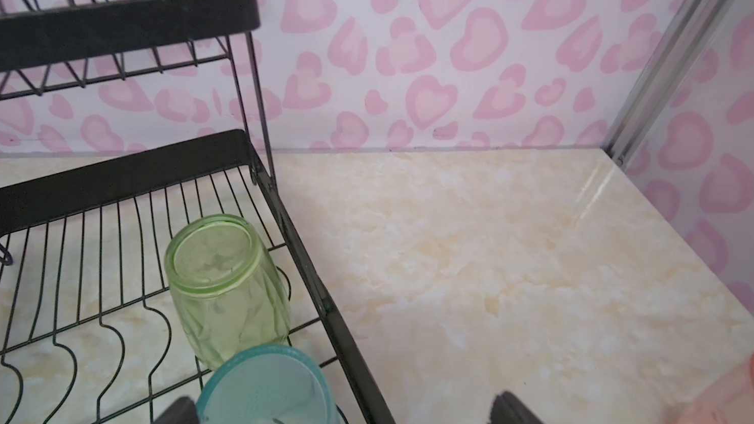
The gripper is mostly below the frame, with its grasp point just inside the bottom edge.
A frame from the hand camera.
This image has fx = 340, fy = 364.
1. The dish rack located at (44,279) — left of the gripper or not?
yes
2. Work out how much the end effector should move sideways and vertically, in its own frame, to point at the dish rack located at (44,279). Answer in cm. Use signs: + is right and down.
-30.0, 11.5
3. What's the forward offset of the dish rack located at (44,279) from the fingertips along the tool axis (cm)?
21.7
